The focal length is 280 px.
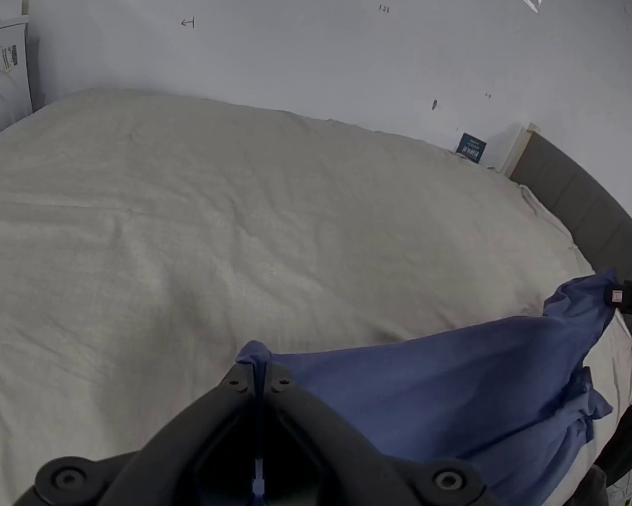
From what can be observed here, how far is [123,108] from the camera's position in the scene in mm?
557

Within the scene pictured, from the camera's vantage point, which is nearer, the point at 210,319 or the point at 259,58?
the point at 210,319

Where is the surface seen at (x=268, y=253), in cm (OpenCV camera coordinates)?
(-5.8, 0.1, 33.8)

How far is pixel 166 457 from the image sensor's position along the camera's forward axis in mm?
47

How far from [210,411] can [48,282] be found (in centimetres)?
28.0

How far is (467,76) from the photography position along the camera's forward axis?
930 mm

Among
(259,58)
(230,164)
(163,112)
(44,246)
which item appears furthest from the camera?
(259,58)

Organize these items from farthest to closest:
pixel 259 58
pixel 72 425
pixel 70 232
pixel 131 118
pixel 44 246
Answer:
pixel 259 58 > pixel 131 118 > pixel 70 232 > pixel 44 246 > pixel 72 425

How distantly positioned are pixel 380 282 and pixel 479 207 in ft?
1.807

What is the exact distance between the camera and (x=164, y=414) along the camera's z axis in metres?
0.175

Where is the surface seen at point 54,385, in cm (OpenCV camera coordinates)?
(-21.2, 11.9, 14.2)

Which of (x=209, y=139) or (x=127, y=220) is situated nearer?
(x=127, y=220)

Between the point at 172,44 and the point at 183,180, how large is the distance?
70.0cm

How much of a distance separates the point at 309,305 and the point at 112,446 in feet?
0.781

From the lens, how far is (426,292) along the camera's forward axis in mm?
386

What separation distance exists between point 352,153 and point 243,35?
1.831ft

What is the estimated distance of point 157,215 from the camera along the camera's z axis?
0.319m

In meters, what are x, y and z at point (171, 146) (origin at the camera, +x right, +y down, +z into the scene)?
(-0.274, -0.211, 0.462)

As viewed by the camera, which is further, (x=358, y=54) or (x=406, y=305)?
(x=358, y=54)

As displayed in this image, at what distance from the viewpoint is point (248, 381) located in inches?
3.54

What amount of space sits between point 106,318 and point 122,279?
0.050 m

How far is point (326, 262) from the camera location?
36.2 centimetres

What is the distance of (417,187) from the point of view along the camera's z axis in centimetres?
65.7
